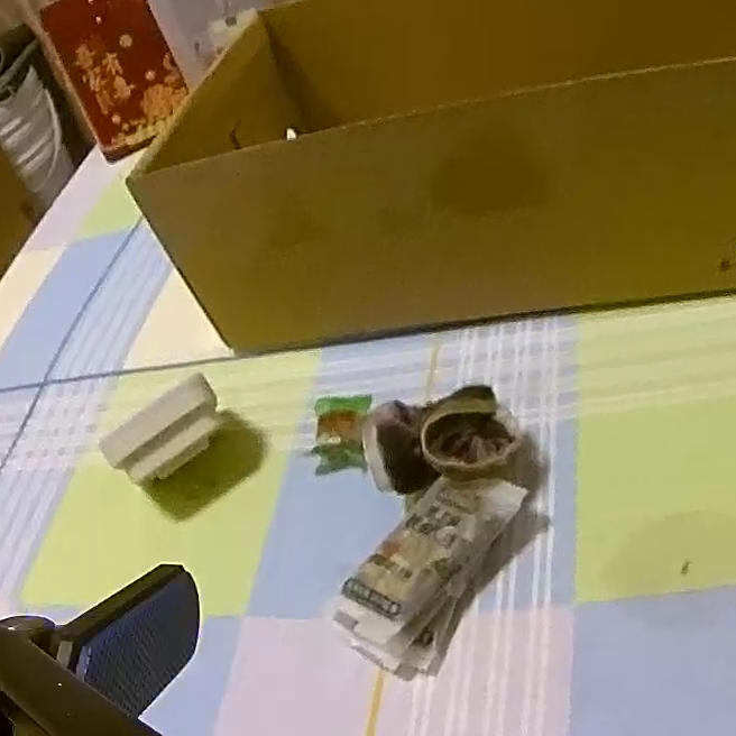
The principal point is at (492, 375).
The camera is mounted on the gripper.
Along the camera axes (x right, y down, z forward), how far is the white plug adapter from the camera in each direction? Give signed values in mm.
(-154, 34, 388)
